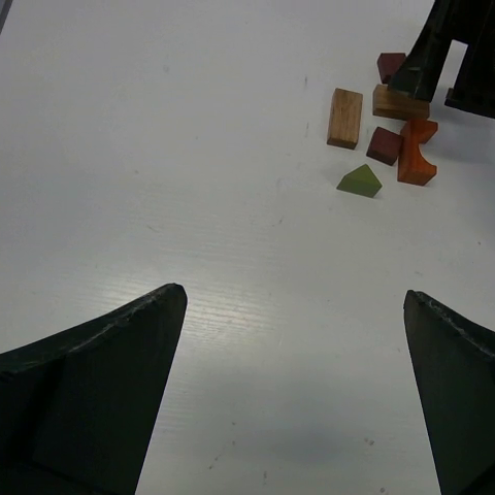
> Picture a shutter sliding down over the image from the top. Which gets covered first: the olive-green triangle or the light brown rectangle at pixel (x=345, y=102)?
the light brown rectangle
> If each object's y is its pixel distance from the top edge of the image, which is nearer zero, the light brown rectangle or the olive-green triangle?
the light brown rectangle
